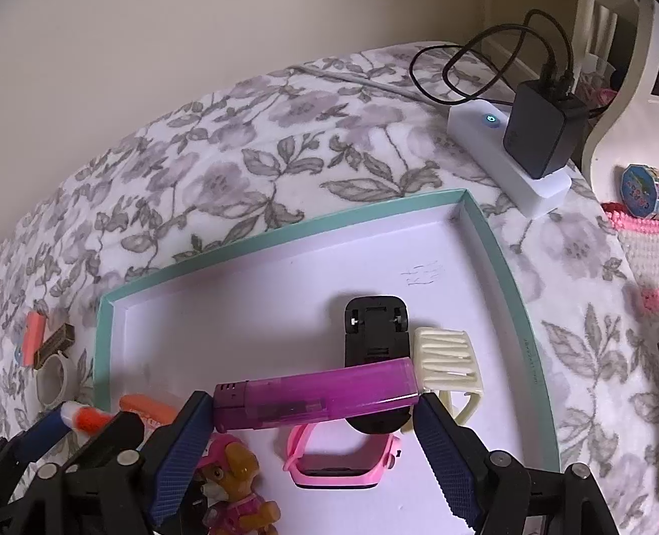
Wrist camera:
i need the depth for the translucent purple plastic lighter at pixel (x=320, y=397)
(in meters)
Maybe 0.105 m.
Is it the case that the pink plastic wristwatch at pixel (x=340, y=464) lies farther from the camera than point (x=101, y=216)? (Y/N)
N
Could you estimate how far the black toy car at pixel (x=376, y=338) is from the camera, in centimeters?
15.5 cm from the camera.
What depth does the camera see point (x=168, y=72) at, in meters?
Roughly 0.339 m from the viewpoint.
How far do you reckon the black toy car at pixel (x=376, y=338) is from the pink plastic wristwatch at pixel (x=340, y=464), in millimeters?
77 mm
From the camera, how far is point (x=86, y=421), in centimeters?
Looks like 10.8 cm.
